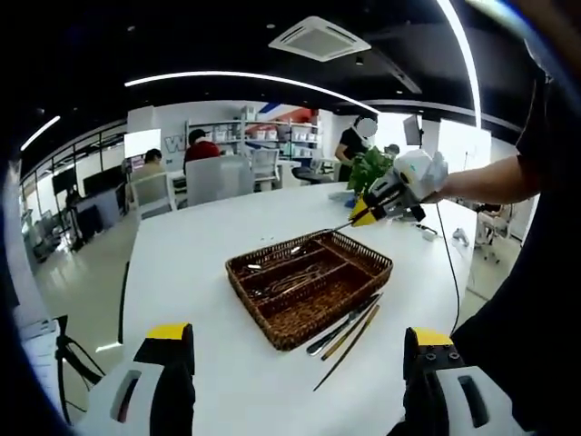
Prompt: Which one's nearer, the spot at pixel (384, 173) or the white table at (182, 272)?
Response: Pretty sure it's the white table at (182, 272).

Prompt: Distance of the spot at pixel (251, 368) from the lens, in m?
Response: About 0.245 metres from the camera.

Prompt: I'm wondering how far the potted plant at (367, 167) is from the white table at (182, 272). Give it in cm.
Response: Roughly 84.2 centimetres.

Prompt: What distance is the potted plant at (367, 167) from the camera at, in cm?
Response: 81.3 centimetres.

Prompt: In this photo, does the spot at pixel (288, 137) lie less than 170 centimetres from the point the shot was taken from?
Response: Nope.

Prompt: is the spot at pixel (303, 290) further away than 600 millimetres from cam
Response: Nope.

